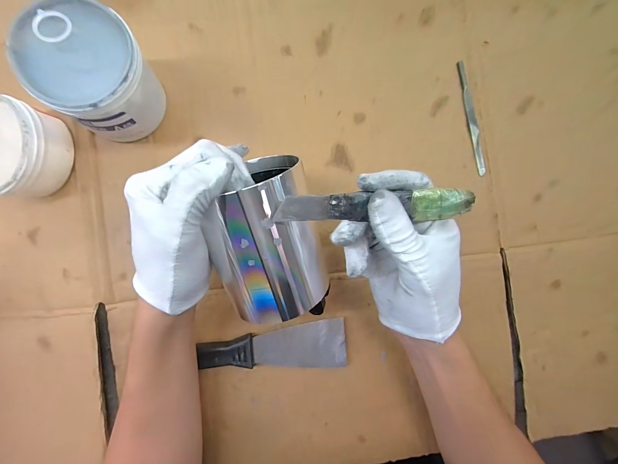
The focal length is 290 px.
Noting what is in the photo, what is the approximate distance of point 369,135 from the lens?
0.309 m

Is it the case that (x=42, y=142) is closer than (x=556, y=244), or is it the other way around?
(x=42, y=142)

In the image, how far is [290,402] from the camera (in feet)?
0.983

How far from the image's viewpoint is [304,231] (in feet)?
0.738

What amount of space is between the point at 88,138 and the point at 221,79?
0.143m

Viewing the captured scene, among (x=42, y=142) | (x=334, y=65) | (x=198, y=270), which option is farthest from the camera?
(x=334, y=65)

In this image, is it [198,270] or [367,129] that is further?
[367,129]

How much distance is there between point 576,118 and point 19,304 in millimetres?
633

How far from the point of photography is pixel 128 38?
0.713ft

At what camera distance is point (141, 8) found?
30.3cm

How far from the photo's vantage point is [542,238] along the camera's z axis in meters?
0.312

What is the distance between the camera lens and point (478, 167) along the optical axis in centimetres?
30.9

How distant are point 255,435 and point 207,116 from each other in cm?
32.9

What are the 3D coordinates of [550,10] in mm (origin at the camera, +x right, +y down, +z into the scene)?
(271, -248, 328)

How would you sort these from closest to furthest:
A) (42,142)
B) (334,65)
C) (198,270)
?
(198,270)
(42,142)
(334,65)

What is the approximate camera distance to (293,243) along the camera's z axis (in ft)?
0.734

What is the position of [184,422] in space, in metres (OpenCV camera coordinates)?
(-0.105, 0.161, 0.247)

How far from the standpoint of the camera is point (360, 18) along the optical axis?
31.5cm

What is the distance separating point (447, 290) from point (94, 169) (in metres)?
0.333

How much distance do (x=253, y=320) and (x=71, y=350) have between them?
0.198 meters

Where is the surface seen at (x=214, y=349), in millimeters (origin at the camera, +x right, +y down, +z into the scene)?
(-90, 112, 279)

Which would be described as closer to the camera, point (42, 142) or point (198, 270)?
point (198, 270)

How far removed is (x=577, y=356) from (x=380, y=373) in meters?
0.215
